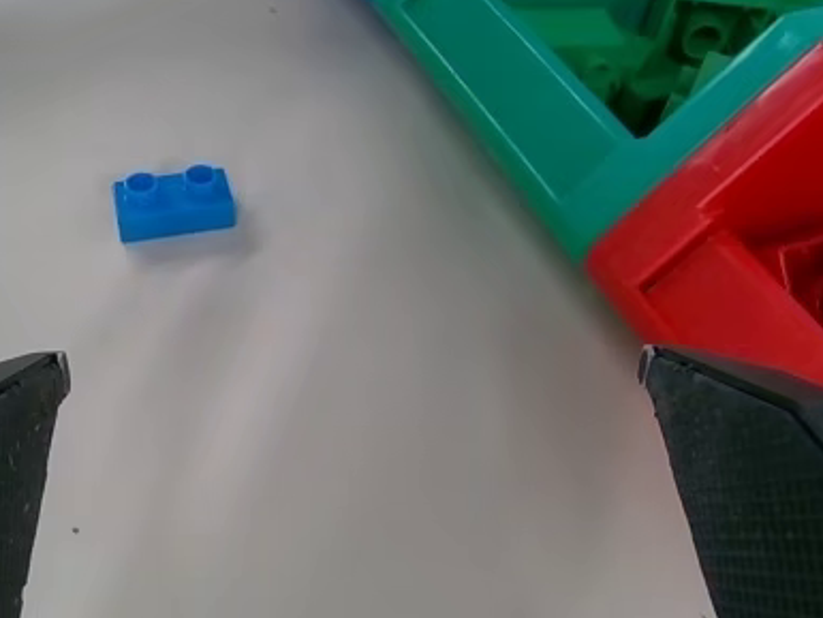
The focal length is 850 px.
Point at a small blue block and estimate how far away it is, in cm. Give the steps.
Position in the image: (191, 202)
Edges: (115, 211), (231, 193)
Size in the image = √((231 − 115)² + (211 − 193)²) = 117 px
Real size ≈ 3.2 cm
Distance = focal length × real size ÷ size in the image = 850 × 3.2 ÷ 117 = 23.2 cm
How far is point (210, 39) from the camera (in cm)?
29.4
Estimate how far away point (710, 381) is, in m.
0.088
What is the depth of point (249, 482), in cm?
19.4
